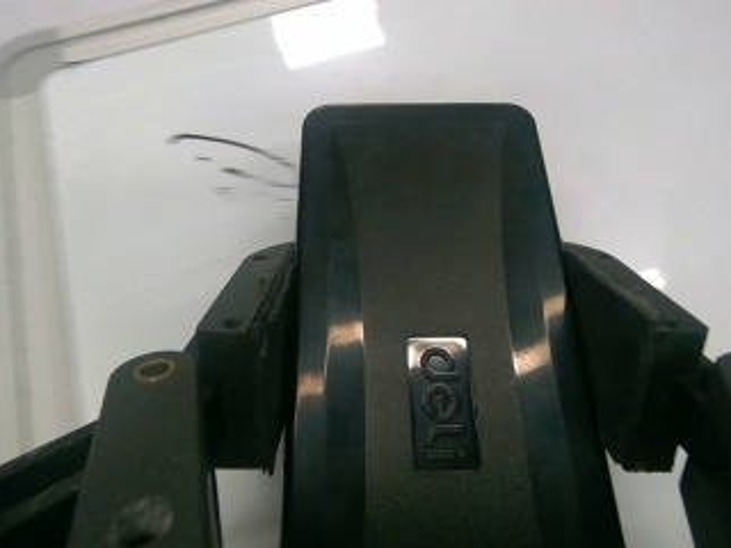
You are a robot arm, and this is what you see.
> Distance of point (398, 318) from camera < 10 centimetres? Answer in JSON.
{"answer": true}
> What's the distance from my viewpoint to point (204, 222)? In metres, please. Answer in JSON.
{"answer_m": 0.130}
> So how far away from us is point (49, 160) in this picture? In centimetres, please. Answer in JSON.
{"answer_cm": 13.6}
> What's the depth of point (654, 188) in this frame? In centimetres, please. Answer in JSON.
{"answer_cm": 13.2}
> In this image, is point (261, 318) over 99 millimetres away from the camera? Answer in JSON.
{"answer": false}
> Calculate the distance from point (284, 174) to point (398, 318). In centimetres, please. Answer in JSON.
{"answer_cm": 7.0}
